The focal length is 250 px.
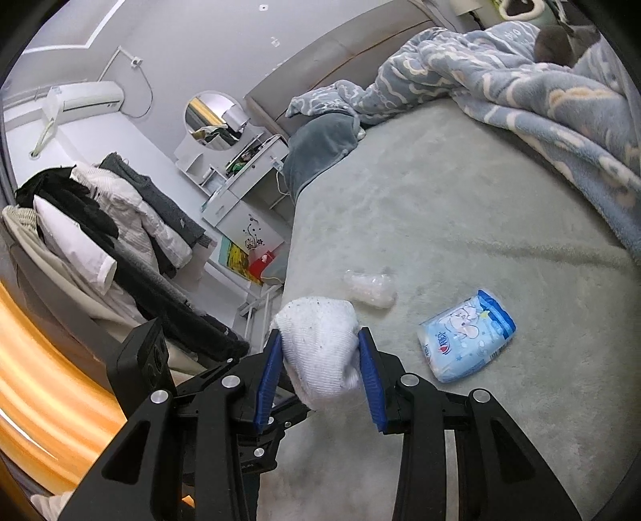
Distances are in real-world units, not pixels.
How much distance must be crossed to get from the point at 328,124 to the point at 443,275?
2.905ft

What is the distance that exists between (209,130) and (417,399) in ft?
6.674

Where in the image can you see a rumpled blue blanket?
(521, 88)

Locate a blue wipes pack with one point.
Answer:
[467,335]

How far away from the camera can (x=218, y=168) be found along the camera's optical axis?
5.495ft

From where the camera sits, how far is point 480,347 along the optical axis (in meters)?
0.143

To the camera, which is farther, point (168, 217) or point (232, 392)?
point (168, 217)

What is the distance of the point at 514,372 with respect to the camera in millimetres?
123

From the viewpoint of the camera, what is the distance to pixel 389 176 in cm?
46.7

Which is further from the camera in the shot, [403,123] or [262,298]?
[262,298]

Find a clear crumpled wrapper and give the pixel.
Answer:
[371,289]

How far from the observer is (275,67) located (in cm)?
130.3

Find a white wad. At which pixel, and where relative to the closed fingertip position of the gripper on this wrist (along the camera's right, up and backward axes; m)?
(321, 345), offset (-0.001, 0.002, 0.018)

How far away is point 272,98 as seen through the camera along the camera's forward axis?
133.1 cm

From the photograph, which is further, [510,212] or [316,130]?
[316,130]

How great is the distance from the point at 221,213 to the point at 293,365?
169.2cm

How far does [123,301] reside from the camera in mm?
557

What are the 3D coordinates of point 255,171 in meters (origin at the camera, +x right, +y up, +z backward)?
(-0.420, 0.640, -1.476)

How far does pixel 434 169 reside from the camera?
1.198 feet

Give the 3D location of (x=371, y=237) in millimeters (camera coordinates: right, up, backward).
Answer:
(80, 51, -371)

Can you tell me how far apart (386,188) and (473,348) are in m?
0.362
